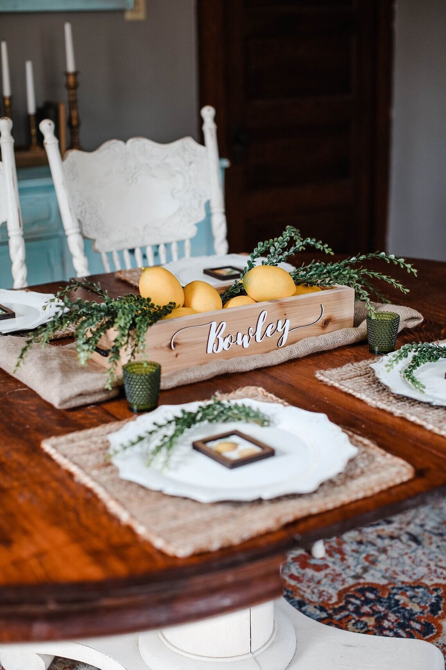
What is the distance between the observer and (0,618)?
0.67 m

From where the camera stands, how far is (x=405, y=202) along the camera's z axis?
4.12 meters

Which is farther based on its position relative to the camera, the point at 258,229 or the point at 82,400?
the point at 258,229

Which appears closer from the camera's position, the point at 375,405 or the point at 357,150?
the point at 375,405

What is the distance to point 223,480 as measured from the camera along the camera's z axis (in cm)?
81

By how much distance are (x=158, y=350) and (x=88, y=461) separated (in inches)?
11.8

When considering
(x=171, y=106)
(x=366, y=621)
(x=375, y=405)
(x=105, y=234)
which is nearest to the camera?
(x=375, y=405)

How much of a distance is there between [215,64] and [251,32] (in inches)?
9.1

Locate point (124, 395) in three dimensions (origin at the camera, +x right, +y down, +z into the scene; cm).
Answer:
(-15, 9, 112)

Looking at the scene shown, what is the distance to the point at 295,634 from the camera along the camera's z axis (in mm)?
1421

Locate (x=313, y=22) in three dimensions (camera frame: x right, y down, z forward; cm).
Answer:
(44, -152, 360)

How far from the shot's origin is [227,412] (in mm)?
950

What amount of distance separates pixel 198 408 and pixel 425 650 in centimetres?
83

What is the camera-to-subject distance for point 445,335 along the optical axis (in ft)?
4.40

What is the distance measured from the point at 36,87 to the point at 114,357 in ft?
7.84

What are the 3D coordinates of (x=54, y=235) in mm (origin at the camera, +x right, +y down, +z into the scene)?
(-618, -365, 2713)

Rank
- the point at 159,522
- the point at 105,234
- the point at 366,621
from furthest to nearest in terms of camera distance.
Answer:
the point at 105,234 > the point at 366,621 > the point at 159,522

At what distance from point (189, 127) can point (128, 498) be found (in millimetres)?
2939

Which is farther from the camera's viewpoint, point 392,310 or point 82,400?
point 392,310

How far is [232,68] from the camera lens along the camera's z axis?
345 centimetres

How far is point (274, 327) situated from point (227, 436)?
381mm

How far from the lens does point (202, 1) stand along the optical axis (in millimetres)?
3371

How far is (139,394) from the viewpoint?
3.39ft
